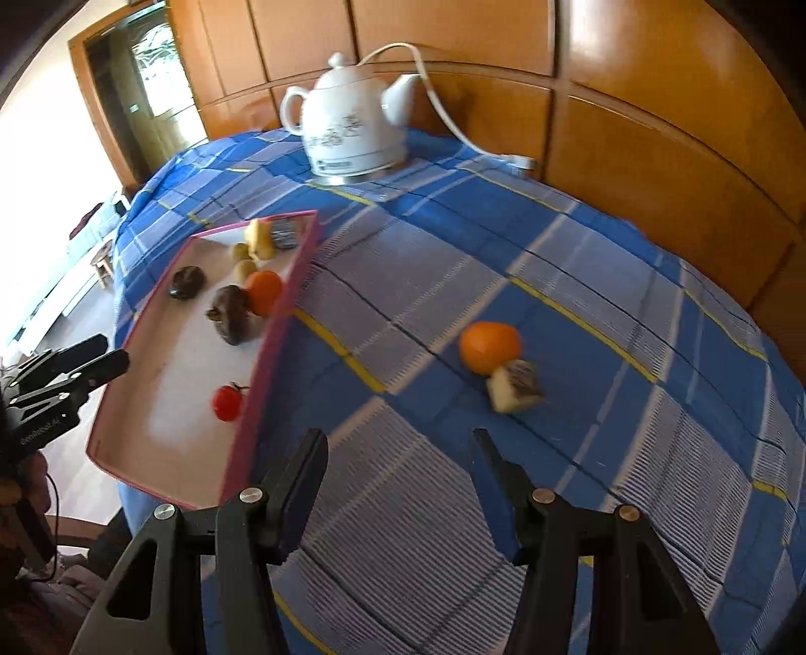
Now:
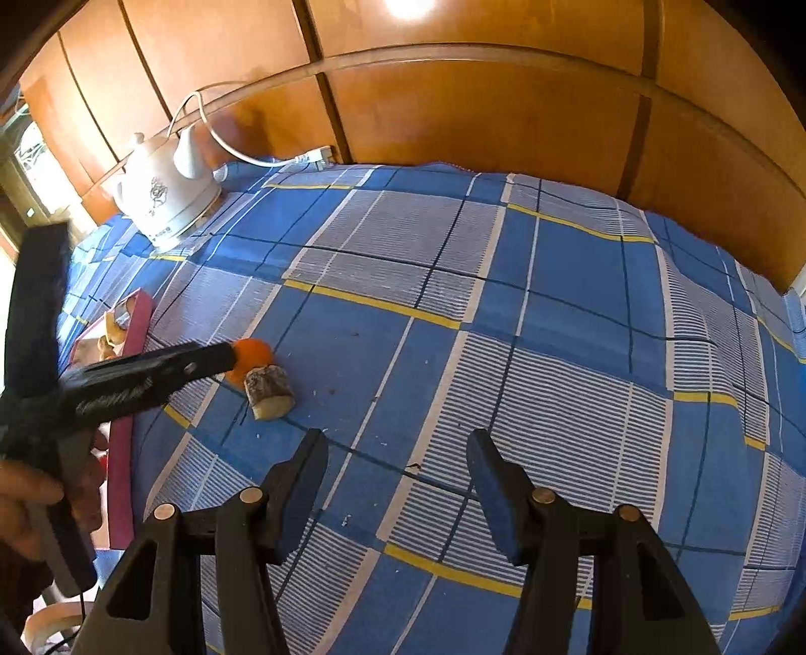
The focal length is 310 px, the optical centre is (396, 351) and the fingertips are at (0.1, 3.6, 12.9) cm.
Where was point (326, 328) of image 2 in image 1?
[557, 341]
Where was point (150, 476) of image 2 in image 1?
[306, 434]
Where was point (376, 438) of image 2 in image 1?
[594, 457]
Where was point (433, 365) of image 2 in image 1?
[636, 407]
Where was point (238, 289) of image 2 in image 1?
[454, 262]
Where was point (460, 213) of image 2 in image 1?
[653, 281]
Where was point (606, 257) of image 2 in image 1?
[738, 361]
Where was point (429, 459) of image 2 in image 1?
[629, 485]
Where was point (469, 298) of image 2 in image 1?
[663, 360]
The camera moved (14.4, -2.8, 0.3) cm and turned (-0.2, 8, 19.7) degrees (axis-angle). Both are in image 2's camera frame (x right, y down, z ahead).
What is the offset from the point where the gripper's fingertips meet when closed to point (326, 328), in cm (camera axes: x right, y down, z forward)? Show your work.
Same point in image 1: (557, 341)
Lens distortion: too large to triangulate
Estimated depth ≈ 23.9 cm
Right of the camera = (x - centre x) · depth / focal length = (326 - 396) · 23.9 / 310 = -5.4 cm
Down from the camera = (y - centre y) · depth / focal length = (328 - 351) · 23.9 / 310 = -1.8 cm
From the fingertips = (right, down, depth) - fingertips = (-5.4, -1.8, 23.9) - (0.1, 3.6, 12.9) = (-5.5, -5.4, 11.0) cm
If I closed now, would that point be between the fingertips? no
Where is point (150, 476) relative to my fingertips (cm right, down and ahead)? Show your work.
Same point in image 1: (306, 434)
Lens distortion: too large to triangulate
Estimated depth ≈ 18.6 cm
Right of the camera ≈ -21.0 cm
Down from the camera ≈ 10.7 cm
From the fingertips = (right, down, depth) - fingertips = (-21.0, 10.7, 18.6) - (0.1, 3.6, 12.9) = (-21.1, 7.1, 5.7) cm
If I closed now, would that point be between the fingertips? no
